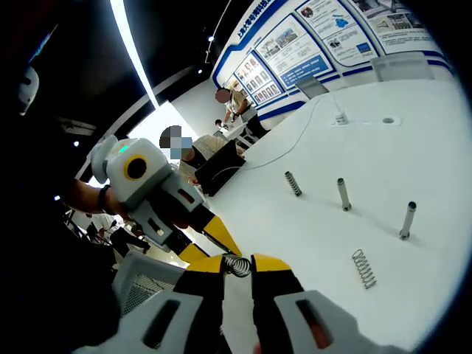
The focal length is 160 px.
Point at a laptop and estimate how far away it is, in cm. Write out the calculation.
Pixel: (220, 167)
Edge pixels: (201, 186), (237, 153)
Apparent span = sqrt((237 - 201)**2 + (186 - 153)**2) = 49 px
Real span ~ 21.4 cm
Distance from the camera = focal length * real span / apparent span = 160 * 21.4 / 49 = 69.9 cm
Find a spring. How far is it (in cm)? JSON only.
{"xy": [358, 256], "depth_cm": 13.4}
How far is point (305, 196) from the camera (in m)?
0.29
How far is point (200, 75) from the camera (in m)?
4.04
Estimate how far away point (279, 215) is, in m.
0.30
